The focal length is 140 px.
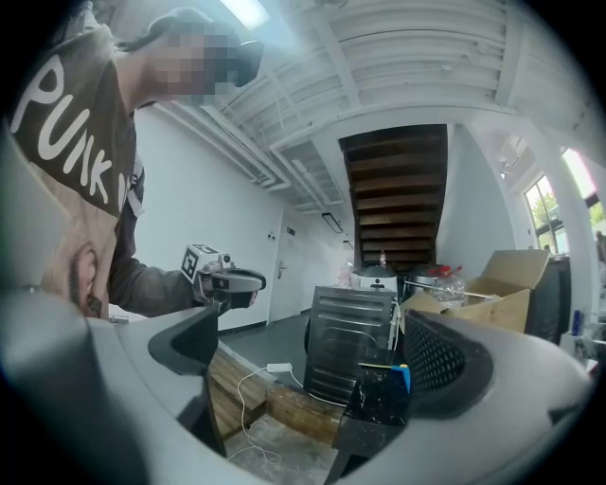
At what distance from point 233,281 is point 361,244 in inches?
98.08

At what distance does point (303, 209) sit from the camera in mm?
3096

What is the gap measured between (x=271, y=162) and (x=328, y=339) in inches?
77.73

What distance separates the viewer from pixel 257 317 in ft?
6.48

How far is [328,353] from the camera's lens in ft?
2.57

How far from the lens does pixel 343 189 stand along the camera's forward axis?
2.27 metres

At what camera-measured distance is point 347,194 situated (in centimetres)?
236.5

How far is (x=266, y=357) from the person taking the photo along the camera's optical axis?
119.0 centimetres

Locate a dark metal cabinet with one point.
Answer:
[346, 350]

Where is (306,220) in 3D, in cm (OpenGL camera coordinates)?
(5.5, 51.9, -342.6)

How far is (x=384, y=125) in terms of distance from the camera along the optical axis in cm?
106.9

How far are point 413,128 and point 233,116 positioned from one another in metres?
2.09

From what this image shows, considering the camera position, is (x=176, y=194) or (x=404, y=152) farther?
(x=404, y=152)

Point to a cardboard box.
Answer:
(491, 283)

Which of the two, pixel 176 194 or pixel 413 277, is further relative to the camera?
pixel 413 277

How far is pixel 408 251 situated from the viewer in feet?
7.25

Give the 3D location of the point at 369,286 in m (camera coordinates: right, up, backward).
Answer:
(0.713, -0.487, -1.435)

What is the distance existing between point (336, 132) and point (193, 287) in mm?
1704

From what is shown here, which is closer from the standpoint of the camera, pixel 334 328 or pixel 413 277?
pixel 334 328
